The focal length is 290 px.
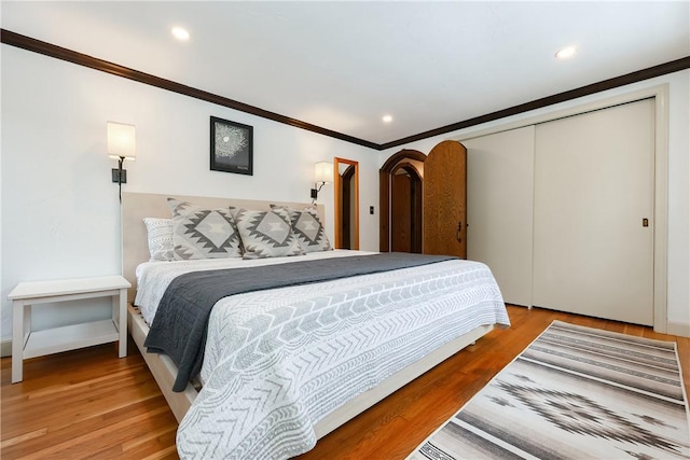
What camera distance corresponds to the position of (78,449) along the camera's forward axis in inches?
46.9

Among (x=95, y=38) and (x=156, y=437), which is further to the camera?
(x=95, y=38)

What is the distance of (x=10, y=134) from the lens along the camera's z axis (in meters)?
2.08

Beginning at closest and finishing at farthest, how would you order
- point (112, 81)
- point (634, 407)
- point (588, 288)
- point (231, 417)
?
point (231, 417) → point (634, 407) → point (112, 81) → point (588, 288)

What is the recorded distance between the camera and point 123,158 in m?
2.45

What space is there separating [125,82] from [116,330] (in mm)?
2068

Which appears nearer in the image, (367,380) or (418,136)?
(367,380)

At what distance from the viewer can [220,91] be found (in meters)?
2.93

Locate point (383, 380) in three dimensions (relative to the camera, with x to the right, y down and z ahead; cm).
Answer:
(19, 74, 142)

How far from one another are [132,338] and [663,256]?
4.59 m

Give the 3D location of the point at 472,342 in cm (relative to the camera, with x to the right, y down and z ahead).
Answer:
(95, 83, 215)

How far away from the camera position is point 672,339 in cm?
241

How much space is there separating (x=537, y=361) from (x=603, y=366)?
39 centimetres

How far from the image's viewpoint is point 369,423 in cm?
137

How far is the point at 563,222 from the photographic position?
316 centimetres

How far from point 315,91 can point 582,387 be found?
314 centimetres

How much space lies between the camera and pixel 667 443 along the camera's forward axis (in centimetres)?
125

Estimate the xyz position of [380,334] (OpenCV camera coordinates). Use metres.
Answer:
(0.17, 0.49, 1.38)

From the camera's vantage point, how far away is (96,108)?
2.40 m

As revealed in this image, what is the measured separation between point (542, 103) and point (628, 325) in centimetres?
239

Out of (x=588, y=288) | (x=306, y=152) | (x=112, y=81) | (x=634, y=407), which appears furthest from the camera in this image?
(x=306, y=152)

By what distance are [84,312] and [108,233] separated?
25.8 inches

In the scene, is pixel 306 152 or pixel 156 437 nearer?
pixel 156 437
